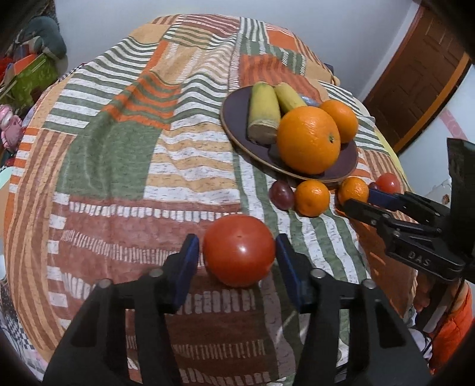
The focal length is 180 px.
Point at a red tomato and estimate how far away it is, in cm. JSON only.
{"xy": [238, 243], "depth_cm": 9.9}
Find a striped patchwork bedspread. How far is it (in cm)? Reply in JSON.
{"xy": [127, 162], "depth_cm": 14.7}
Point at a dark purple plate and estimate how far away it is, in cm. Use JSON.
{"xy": [234, 109], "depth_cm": 21.0}
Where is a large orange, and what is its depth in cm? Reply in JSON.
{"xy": [307, 133], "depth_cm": 13.8}
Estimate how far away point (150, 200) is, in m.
0.135
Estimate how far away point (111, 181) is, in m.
0.135
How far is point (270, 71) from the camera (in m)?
0.321
